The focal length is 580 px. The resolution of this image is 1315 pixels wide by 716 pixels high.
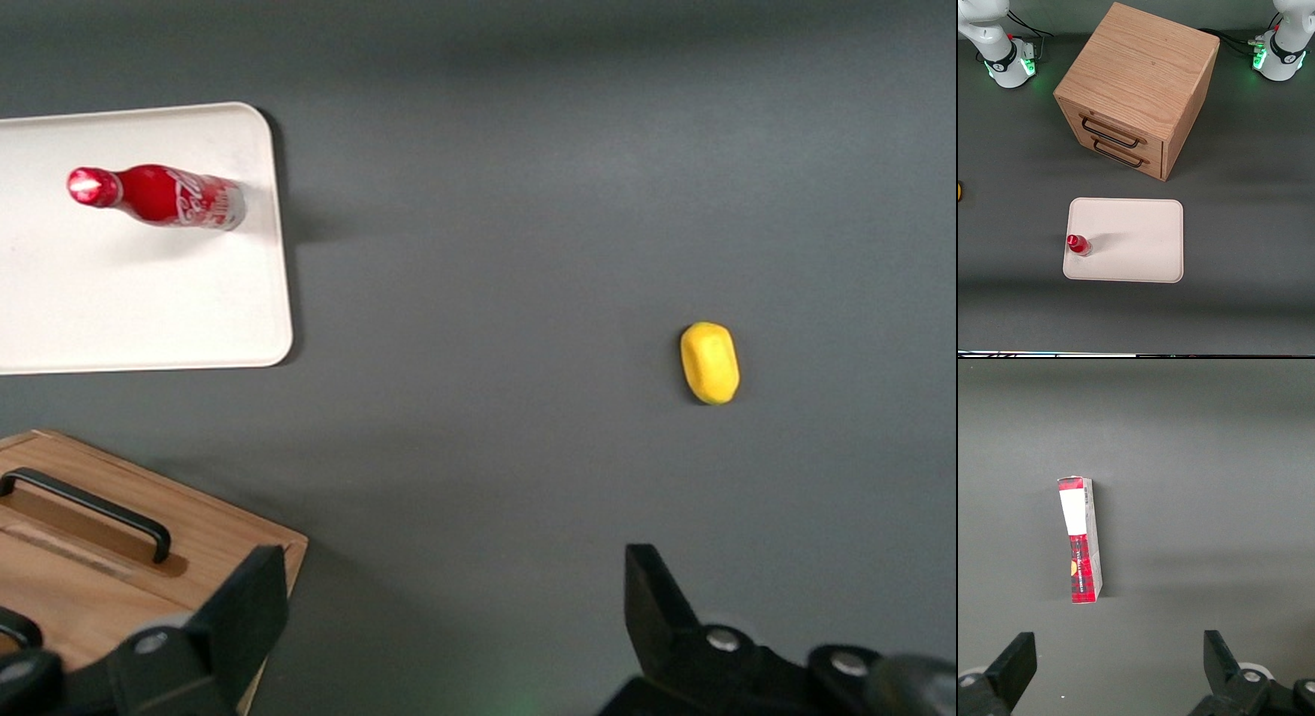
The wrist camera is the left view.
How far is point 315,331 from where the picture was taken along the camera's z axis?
1.989 feet

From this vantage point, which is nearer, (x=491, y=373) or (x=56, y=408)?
(x=491, y=373)

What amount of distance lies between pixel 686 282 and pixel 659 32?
9.23 inches

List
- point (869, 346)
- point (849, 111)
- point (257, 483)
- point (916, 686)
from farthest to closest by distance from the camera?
point (257, 483) → point (869, 346) → point (849, 111) → point (916, 686)

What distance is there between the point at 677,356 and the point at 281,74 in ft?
1.58

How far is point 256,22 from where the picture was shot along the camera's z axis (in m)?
0.55

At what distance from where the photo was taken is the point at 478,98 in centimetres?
55.1

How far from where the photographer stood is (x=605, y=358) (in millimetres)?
588

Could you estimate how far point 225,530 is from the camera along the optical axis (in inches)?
23.45

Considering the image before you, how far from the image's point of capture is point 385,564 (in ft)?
2.13

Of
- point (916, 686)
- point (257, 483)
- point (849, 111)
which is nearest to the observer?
point (916, 686)

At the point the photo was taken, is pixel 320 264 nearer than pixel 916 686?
No

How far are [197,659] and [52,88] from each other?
703mm

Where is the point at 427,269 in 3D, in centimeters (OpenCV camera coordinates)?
(-5.8, -9.1, 58.5)

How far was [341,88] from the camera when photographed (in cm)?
55.9

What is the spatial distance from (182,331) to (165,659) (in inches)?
23.54

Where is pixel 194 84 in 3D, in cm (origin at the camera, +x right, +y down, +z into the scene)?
(-29.0, -27.4, 56.8)

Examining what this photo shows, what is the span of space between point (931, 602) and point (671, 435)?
0.34 metres

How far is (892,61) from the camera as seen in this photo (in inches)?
20.44

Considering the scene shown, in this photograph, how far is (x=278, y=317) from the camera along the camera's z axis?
606 millimetres

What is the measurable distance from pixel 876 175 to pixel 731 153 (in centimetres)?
13.7

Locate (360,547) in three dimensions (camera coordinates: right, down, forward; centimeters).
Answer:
(-14.0, 21.3, 64.8)
